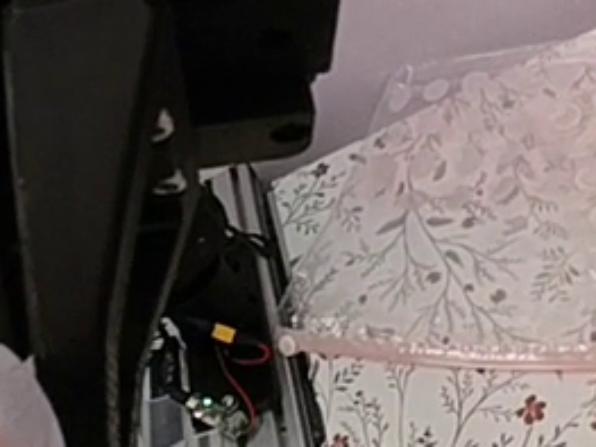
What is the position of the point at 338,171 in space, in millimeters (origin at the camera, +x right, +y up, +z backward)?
(38, 48, -713)

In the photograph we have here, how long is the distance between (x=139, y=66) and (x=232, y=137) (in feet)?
0.175

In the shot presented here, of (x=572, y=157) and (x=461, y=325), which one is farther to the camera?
(x=572, y=157)

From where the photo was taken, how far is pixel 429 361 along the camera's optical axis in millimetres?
515

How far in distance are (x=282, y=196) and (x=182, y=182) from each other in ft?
1.929

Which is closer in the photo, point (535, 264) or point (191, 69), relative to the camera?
point (191, 69)

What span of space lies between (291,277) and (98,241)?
0.549 m

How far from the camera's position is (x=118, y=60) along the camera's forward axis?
92mm

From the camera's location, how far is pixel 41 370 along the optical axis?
0.297 ft

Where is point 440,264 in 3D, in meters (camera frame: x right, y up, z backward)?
(0.108, -0.030, -0.577)

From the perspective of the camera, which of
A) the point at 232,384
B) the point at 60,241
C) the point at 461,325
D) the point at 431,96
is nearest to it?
the point at 60,241

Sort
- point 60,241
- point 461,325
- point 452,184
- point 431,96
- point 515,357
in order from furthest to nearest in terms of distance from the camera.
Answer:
point 431,96, point 452,184, point 461,325, point 515,357, point 60,241

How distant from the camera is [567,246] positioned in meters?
0.531

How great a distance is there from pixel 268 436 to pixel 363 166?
27.8 centimetres

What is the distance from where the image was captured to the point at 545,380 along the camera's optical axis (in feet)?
1.524

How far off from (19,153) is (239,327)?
51.1 cm

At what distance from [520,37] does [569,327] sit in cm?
37.4

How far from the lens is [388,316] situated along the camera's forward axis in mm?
559

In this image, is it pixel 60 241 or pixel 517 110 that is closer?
pixel 60 241

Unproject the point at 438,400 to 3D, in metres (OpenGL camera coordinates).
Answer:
(0.092, -0.114, -0.489)

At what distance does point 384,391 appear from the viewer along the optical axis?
0.514m

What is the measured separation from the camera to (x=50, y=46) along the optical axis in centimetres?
9.1

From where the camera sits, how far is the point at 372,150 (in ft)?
2.341
